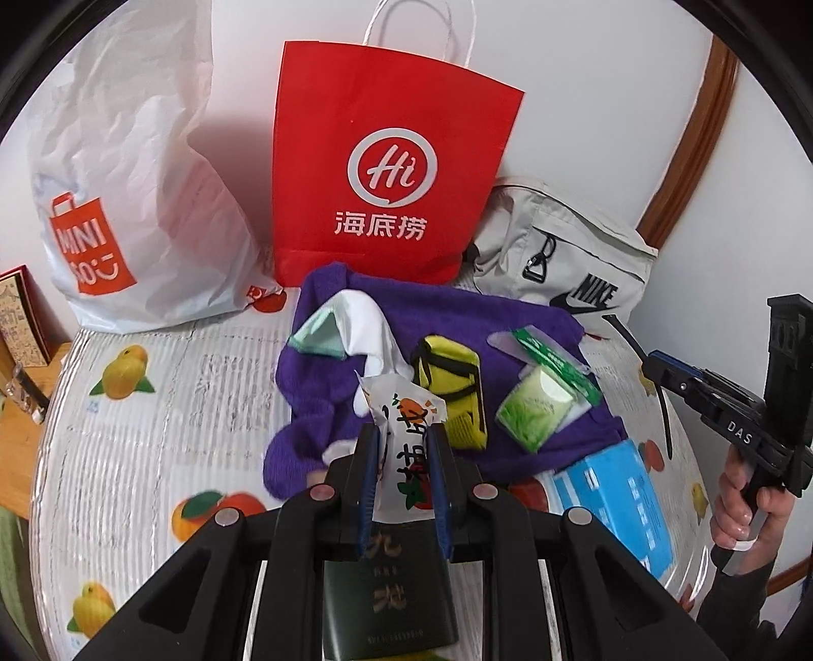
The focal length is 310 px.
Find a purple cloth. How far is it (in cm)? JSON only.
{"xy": [457, 326], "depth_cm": 36.1}
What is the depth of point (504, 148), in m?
0.26
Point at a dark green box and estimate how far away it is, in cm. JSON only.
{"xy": [386, 595], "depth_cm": 13.2}
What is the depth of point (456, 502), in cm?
7.0
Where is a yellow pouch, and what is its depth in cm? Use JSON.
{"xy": [452, 387], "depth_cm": 28.5}
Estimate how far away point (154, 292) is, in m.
0.20
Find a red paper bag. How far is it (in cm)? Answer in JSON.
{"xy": [392, 169], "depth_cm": 25.6}
